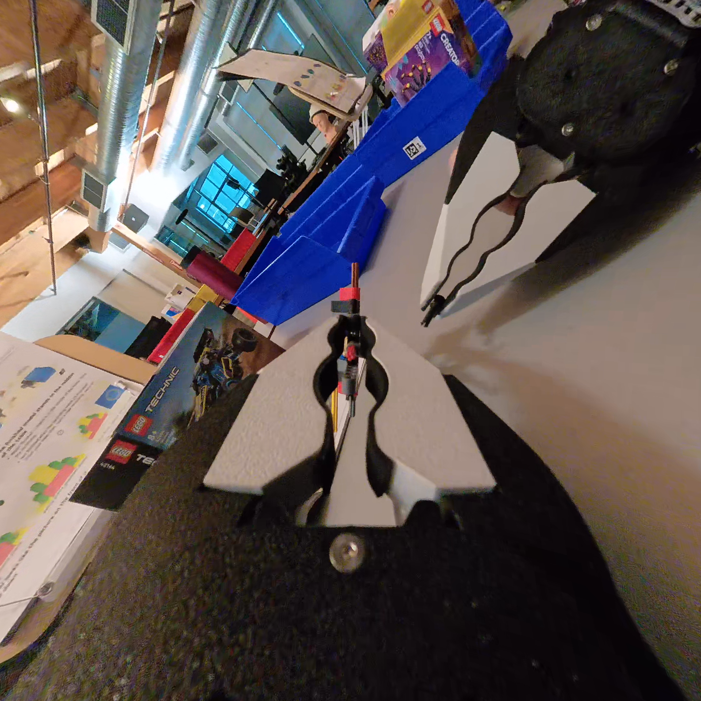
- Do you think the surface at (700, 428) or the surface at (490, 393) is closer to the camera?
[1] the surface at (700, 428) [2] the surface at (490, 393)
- 1
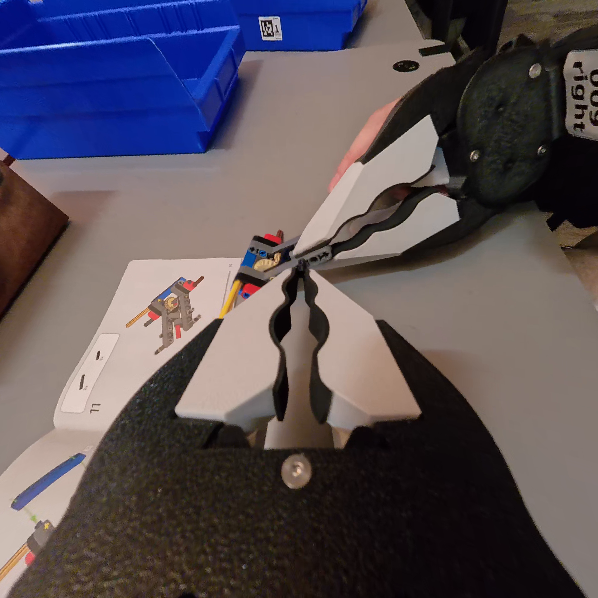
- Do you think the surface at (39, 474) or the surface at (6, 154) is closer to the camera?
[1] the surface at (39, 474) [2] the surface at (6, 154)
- 1
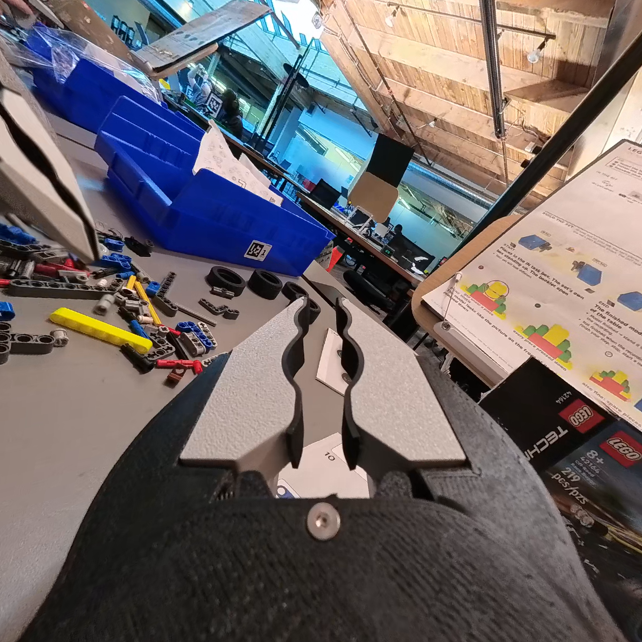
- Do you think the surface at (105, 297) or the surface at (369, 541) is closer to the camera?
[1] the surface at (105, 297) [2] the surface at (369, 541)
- 2
